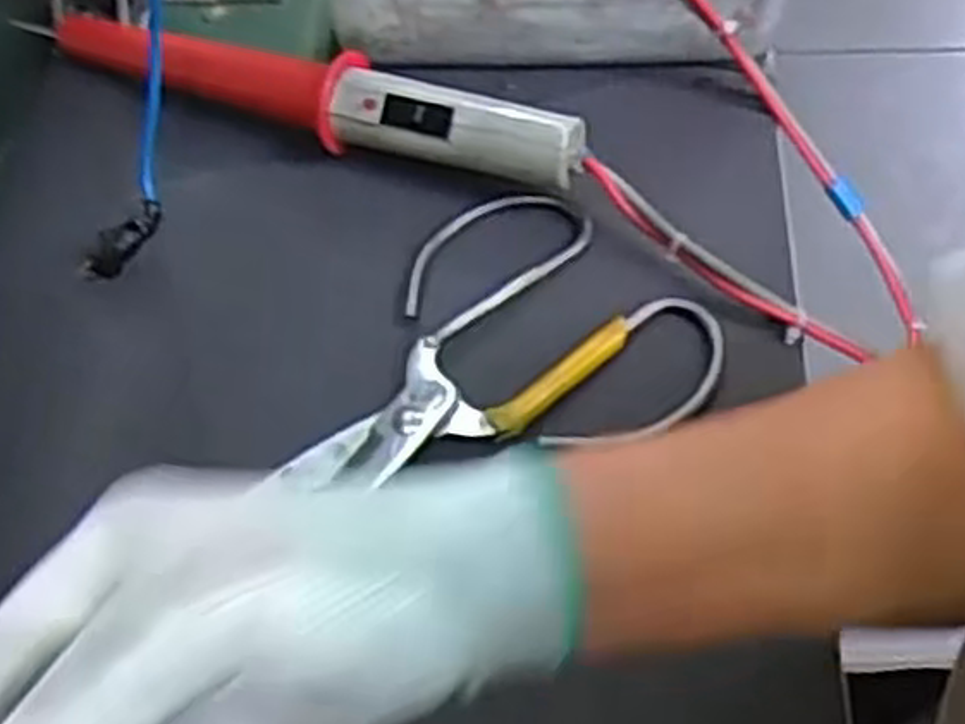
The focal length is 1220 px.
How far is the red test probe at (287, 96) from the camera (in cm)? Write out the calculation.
Edge pixels: (67, 53), (587, 147)
True size ~ 23.3 cm
Size in the image = sqrt((587 - 67)**2 + (147 - 53)**2) = 528 px
Depth = focal length * true size / size in the image = 1220 * 23.3 / 528 = 53.8 cm
